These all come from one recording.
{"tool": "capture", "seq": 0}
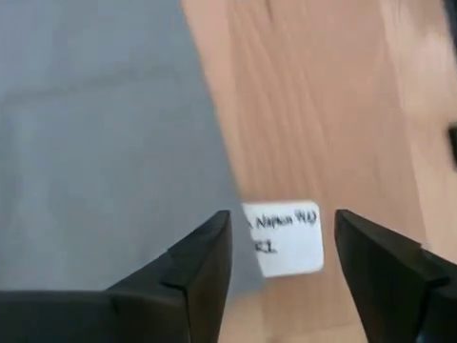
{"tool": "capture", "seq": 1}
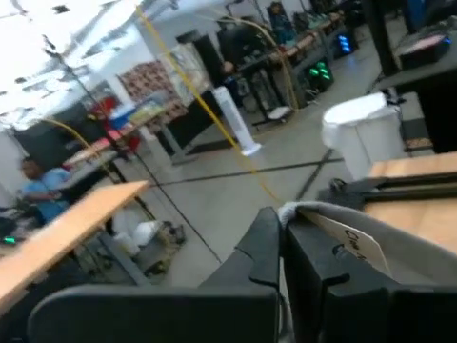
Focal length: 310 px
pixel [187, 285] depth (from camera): 234.6 centimeters
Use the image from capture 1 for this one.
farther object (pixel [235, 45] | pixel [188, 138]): pixel [188, 138]
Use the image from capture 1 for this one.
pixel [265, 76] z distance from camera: 464.3 centimeters
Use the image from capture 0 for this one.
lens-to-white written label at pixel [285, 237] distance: 15.2 centimeters
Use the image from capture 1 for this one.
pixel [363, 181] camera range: 76.1 centimeters
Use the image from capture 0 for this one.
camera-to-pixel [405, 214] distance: 16.1 centimeters
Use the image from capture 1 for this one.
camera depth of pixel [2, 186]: 281.7 centimeters
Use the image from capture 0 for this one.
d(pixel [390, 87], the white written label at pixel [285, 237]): 10.8 centimeters
